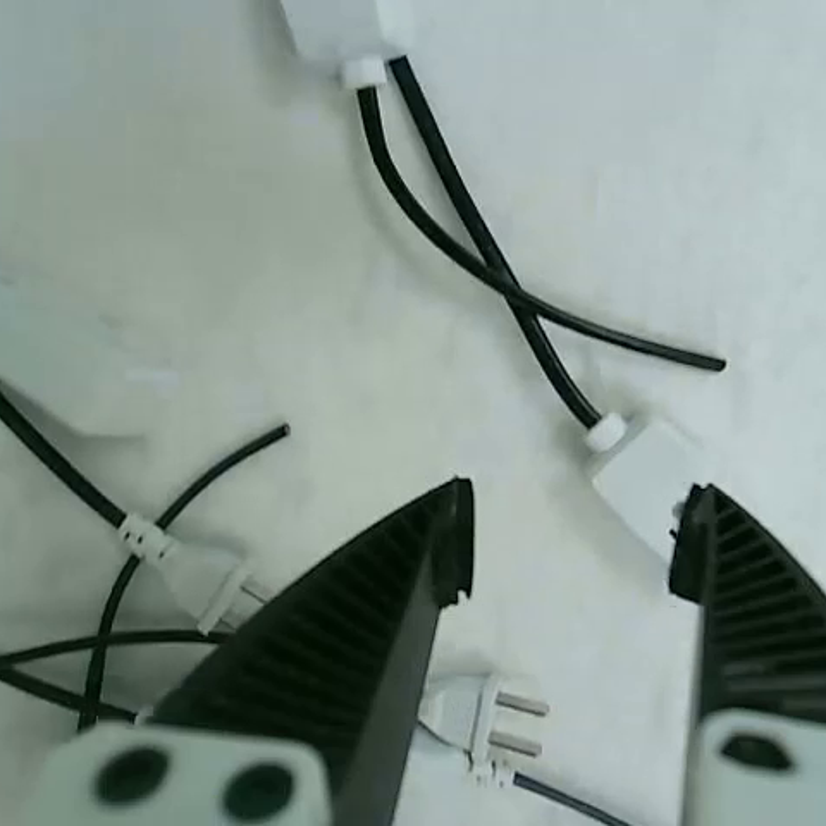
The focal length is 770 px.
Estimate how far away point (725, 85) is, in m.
0.21
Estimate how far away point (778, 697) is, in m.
0.08
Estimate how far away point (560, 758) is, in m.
0.23
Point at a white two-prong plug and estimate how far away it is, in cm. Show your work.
Position in the image: (482, 715)
Opposite edges: (445, 678), (531, 758)
Span in the image = sqrt((531 - 445)**2 + (758 - 678)**2) = 117 px
True span ~ 3.6 cm
Distance = focal length * true span / span in the image = 770 * 3.6 / 117 = 23.7 cm
